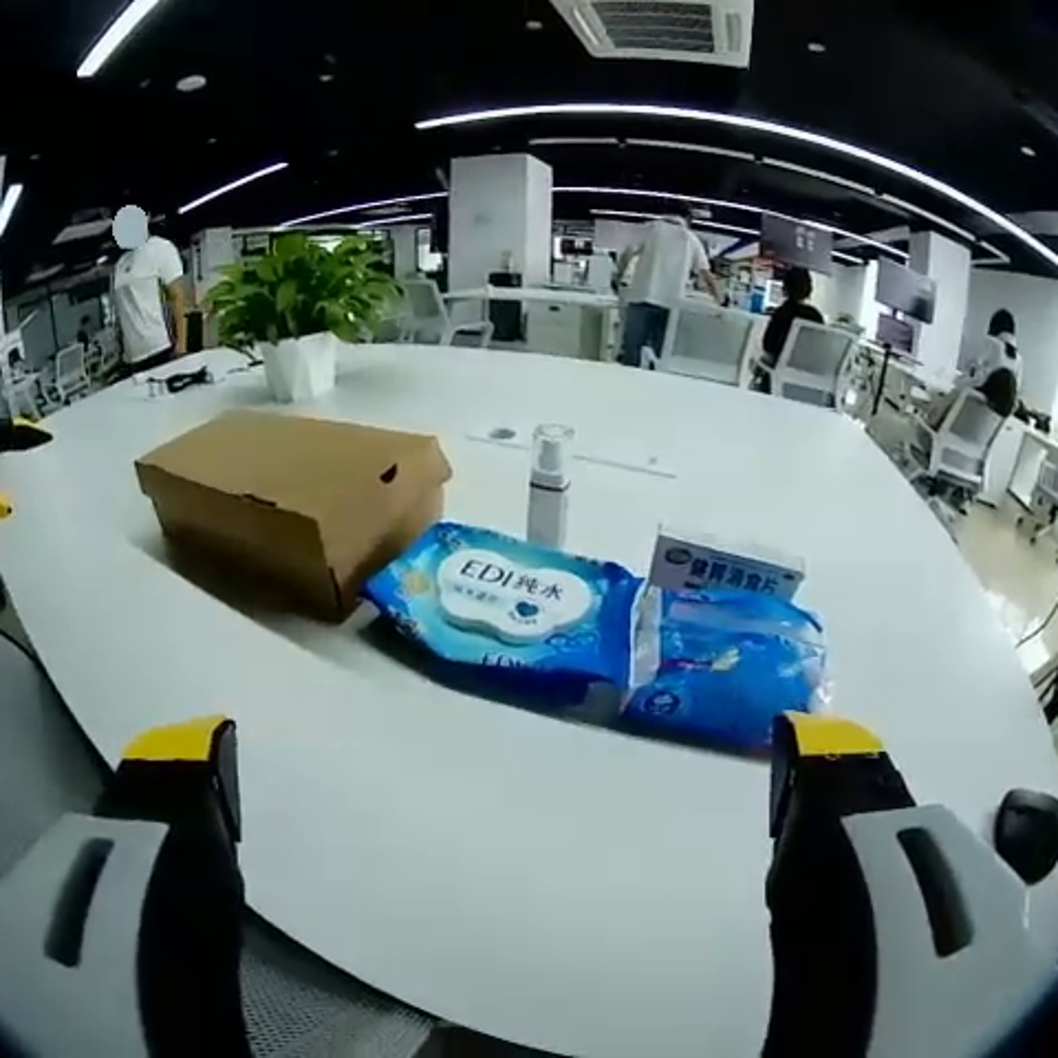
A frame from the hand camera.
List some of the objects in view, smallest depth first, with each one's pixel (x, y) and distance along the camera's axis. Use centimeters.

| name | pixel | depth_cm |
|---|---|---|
| blue wet wipes pack | [715, 666] | 23.4 |
| blue wet wipes pack | [552, 624] | 28.8 |
| brown cardboard box | [316, 508] | 29.5 |
| white small box | [682, 558] | 32.4 |
| white spray bottle | [549, 488] | 34.4 |
| green potted plant | [289, 307] | 69.3 |
| gray mesh chair | [706, 344] | 198.2 |
| gray mesh chair | [812, 366] | 200.2 |
| black monitor | [792, 243] | 222.2 |
| gray mesh chair | [426, 314] | 296.0 |

